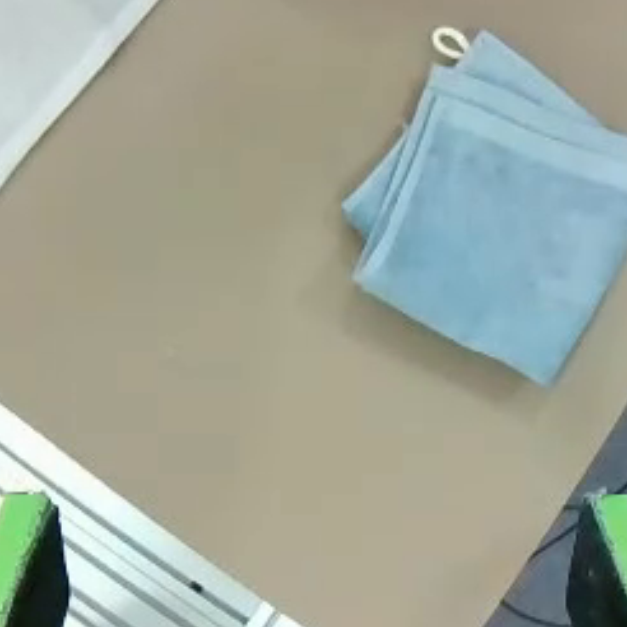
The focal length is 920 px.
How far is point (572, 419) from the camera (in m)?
0.60
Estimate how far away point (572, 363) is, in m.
0.61
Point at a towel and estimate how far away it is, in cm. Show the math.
Pixel: (500, 217)
Edge pixels: (395, 143), (616, 276)
Apparent size = sqrt((616 - 395)^2 + (276 - 143)^2) = 258 px
Real size ≈ 17.5 cm
Distance = focal length * real size / apparent size = 920 * 17.5 / 258 = 62.4 cm
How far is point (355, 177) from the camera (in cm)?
63.1
